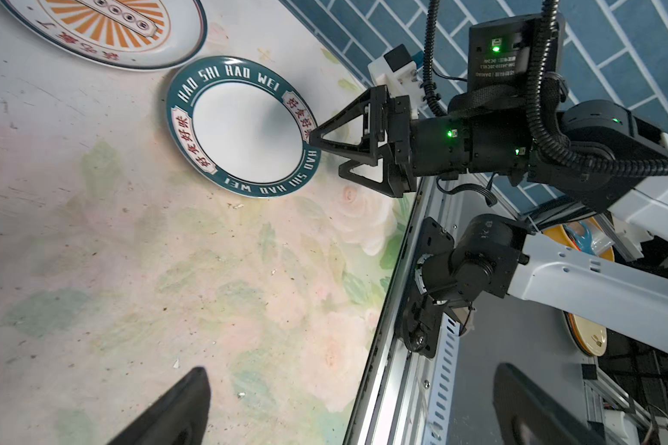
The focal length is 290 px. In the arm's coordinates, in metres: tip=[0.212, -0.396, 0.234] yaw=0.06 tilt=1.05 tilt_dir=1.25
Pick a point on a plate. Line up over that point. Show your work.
Plate: pixel (242, 121)
Going straight down, the gripper lands at: (209, 372)
Error right in the picture ≈ -0.016 m (measured in the arm's xy plane; from this camera angle, the point appears right of the landing spot)
Error up in the picture ≈ 0.260 m
Picture right, in the arm's axes = (cos(yaw), sin(yaw)) = (cos(0.06), sin(0.06)) = (0.998, 0.060)
Picture up, in the arm's axes = (-sin(yaw), cos(yaw)) = (-0.060, 0.998)
Move = error right · picture right + error up · picture up = -0.016 · (0.998, 0.060) + 0.260 · (-0.060, 0.998) = (-0.032, 0.259) m
Target = tip + move = (0.212, -0.396) + (-0.032, 0.259) = (0.180, -0.137) m
Distance to move = √((-0.032)² + 0.259²) = 0.261 m
Lined up to begin with (within 0.02 m)? 0.261 ≥ 0.02, so no
